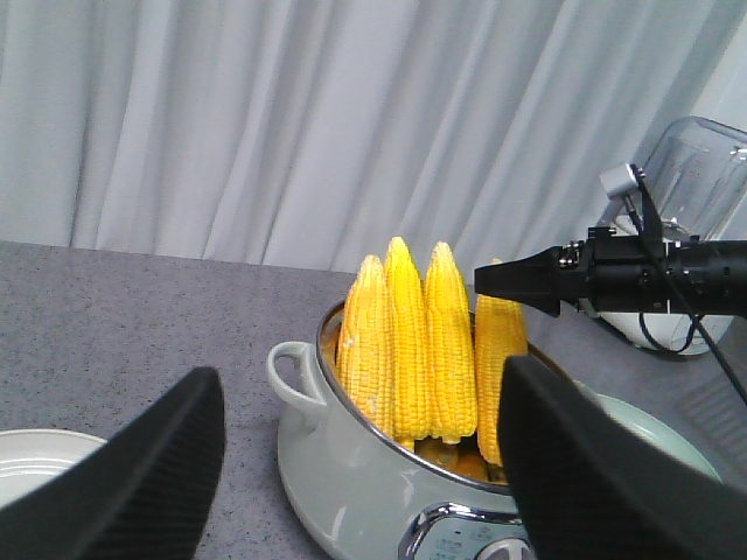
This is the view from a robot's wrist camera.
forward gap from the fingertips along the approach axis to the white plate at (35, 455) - 24.3 cm
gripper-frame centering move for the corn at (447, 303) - 8.6 cm right, 16.5 cm down
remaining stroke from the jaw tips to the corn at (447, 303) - 37.5 cm
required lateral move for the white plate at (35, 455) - left
